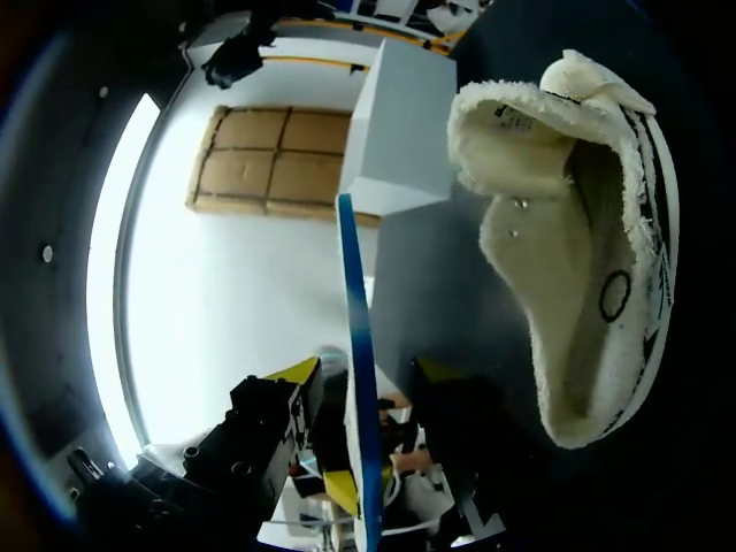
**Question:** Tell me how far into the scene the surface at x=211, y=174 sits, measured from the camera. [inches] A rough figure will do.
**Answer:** approximately 49 inches

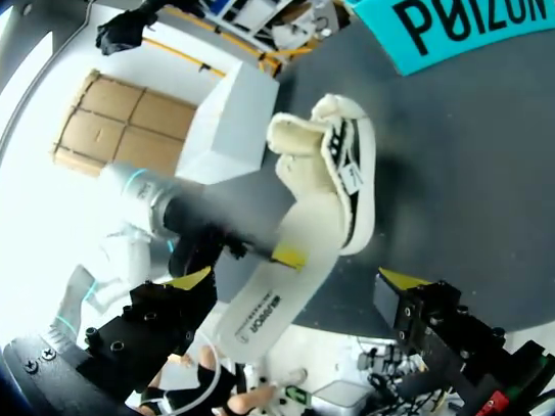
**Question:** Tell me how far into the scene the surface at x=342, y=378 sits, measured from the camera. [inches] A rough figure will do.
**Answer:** approximately 33 inches

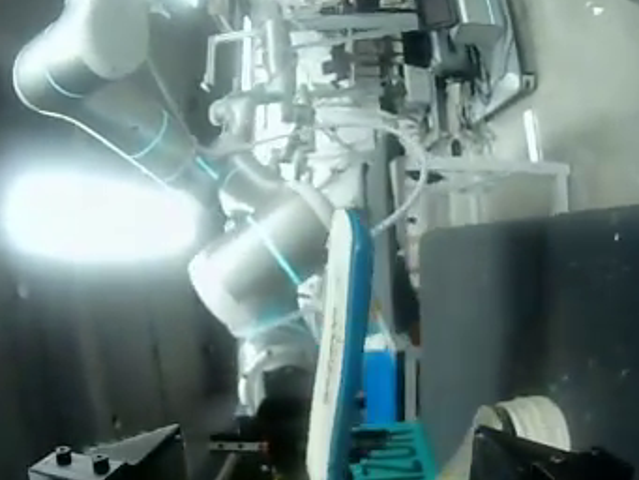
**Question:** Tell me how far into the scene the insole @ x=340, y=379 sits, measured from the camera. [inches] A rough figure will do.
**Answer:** approximately 6 inches

